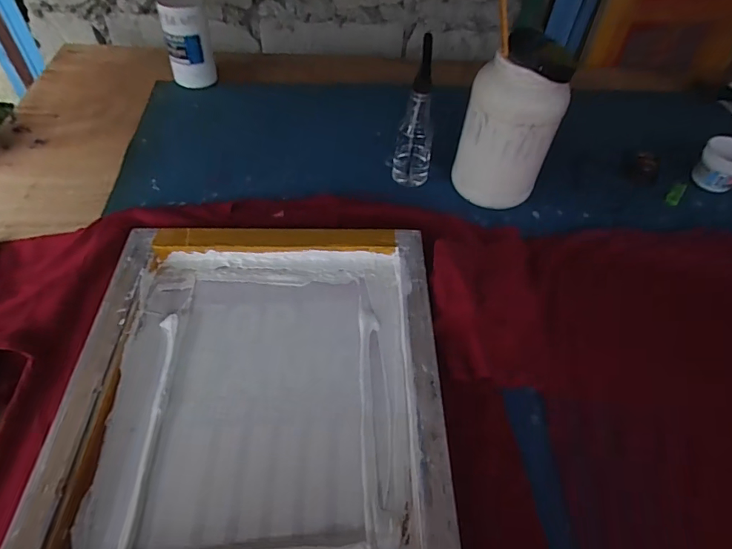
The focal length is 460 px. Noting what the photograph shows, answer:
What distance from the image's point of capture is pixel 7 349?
610 mm

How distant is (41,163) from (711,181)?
130.1cm

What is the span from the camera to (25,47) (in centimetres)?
131.3

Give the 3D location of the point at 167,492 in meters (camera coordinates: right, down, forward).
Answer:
(-0.224, 0.247, 0.526)

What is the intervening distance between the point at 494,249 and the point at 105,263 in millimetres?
600

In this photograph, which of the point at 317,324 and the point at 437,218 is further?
the point at 437,218

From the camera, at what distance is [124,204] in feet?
2.728

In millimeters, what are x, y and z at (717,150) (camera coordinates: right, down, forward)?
(679, -238, 872)

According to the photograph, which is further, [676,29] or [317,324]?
[676,29]

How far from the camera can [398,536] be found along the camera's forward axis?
0.495 metres

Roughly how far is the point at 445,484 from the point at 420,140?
0.576 metres

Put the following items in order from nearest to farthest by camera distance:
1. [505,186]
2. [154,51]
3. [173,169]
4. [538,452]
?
[538,452], [505,186], [173,169], [154,51]

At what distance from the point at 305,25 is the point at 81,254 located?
0.893 meters

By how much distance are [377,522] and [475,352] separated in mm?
244

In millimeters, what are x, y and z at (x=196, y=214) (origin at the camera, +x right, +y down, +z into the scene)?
(-287, -102, 792)

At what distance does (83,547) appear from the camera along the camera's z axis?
0.495 metres

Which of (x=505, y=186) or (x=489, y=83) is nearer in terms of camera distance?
(x=489, y=83)

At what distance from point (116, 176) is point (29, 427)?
19.97 inches

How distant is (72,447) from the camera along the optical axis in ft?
1.748

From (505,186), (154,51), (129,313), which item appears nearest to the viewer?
(129,313)

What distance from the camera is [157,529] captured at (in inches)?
19.79

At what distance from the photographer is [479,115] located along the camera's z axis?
29.05 inches

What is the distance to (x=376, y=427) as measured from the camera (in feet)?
1.880
